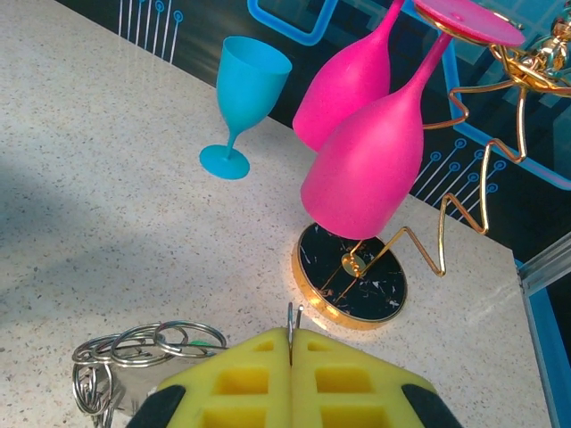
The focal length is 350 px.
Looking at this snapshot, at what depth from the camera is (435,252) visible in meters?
0.555

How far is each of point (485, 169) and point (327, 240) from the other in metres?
0.209

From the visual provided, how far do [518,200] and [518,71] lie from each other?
41.4 centimetres

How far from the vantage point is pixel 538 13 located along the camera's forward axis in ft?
1.445

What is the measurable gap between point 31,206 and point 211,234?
18.7 centimetres

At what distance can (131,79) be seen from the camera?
0.570 m

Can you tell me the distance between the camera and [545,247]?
62.2cm

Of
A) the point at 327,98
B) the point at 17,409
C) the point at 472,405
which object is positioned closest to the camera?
the point at 17,409

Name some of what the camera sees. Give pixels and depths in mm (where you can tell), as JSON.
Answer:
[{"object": "keyring", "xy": [142, 340]}, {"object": "gold wire stand", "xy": [484, 188]}, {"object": "blue goblet", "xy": [242, 94], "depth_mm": 398}]

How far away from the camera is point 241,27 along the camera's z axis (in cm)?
57.2

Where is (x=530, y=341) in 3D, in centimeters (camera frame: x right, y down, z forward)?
(35.0, 17.9, 49.6)

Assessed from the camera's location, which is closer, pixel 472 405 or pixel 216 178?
pixel 472 405

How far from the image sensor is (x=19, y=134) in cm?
41.4

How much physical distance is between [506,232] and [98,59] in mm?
773

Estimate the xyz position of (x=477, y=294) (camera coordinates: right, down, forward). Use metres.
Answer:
(0.288, 0.116, 0.523)

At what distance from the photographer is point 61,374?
27.4cm

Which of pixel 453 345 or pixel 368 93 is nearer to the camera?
pixel 368 93

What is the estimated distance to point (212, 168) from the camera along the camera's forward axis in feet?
1.622
